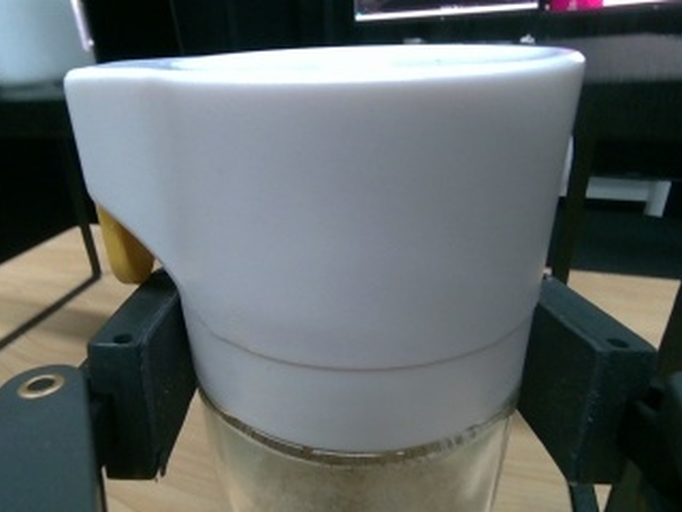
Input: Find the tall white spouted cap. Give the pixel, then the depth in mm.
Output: 335,214, 54 millimeters
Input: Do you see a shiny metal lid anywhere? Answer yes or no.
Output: No.
